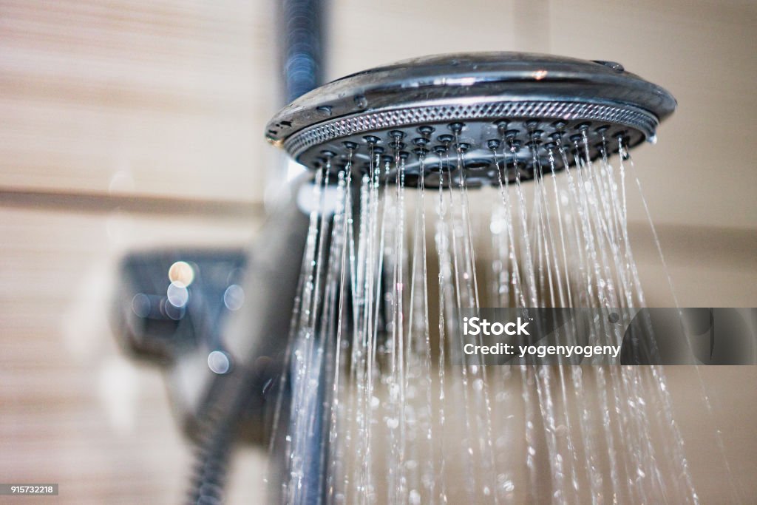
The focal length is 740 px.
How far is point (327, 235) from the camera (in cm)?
27.6
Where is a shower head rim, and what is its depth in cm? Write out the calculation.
Position in the image: (469, 86)
Endpoints: (269, 122), (662, 89)
Span in pixels = sqrt((662 - 269)**2 + (122 - 89)**2) = 394 px
Real span ~ 10.5 cm
Distance from the camera = focal length * real span / span in pixels = 740 * 10.5 / 394 = 19.7 cm
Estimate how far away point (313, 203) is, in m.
0.275
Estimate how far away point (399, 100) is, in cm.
19.5
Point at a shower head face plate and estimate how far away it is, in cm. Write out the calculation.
Position in the image: (472, 116)
Endpoints: (269, 128), (674, 103)
Span in pixels = sqrt((674 - 269)**2 + (128 - 103)**2) = 406 px
Real span ~ 11.2 cm
Distance from the camera = focal length * real span / span in pixels = 740 * 11.2 / 406 = 20.4 cm
